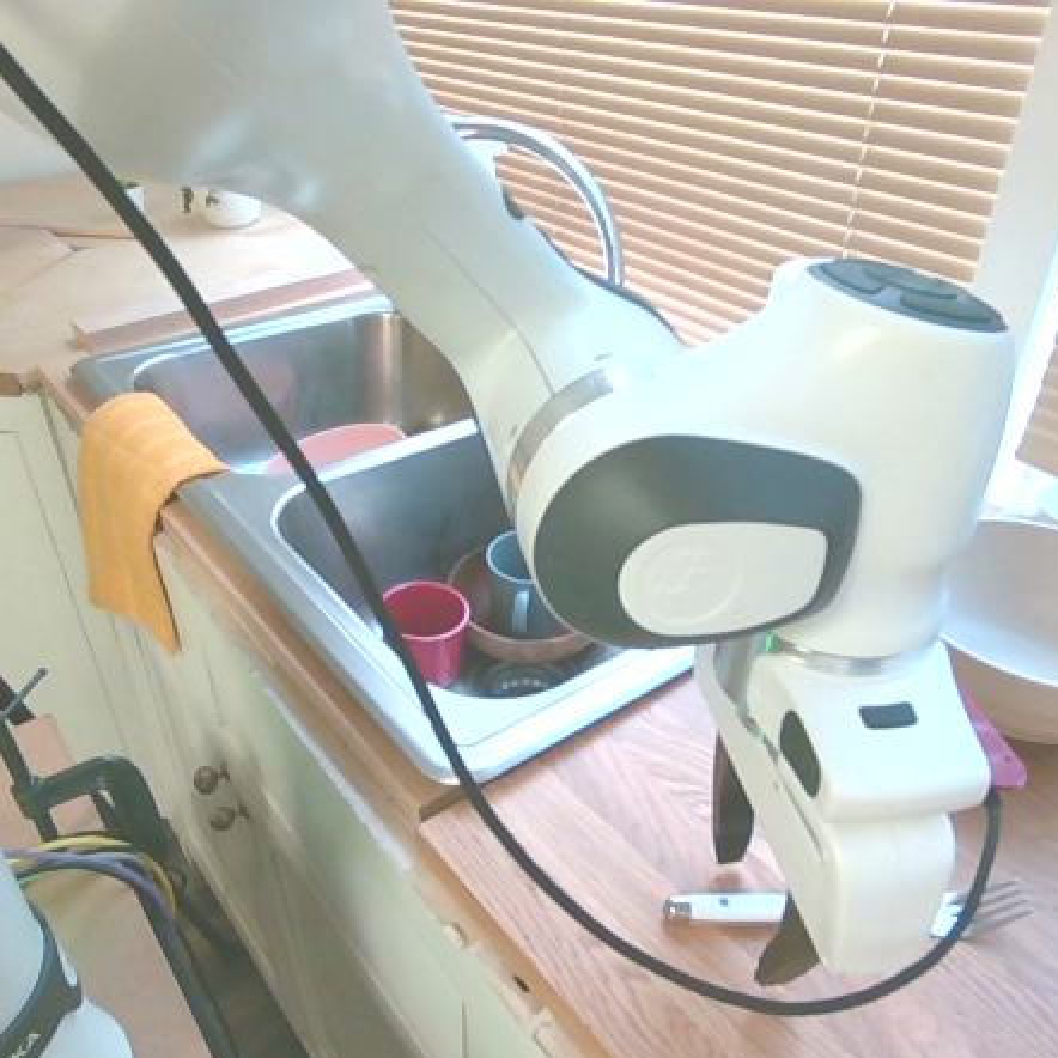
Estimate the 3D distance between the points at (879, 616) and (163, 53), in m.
0.286
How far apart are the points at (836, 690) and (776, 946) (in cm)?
15.9
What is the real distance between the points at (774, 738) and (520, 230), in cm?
22.1
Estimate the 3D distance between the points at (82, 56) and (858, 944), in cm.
37.3
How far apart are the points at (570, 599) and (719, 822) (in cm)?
26.3
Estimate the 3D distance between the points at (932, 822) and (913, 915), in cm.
3.7
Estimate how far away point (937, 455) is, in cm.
30.7
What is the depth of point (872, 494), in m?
0.314
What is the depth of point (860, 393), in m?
0.298
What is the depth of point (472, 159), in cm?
34.4
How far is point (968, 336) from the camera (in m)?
0.293
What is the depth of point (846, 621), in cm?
34.7
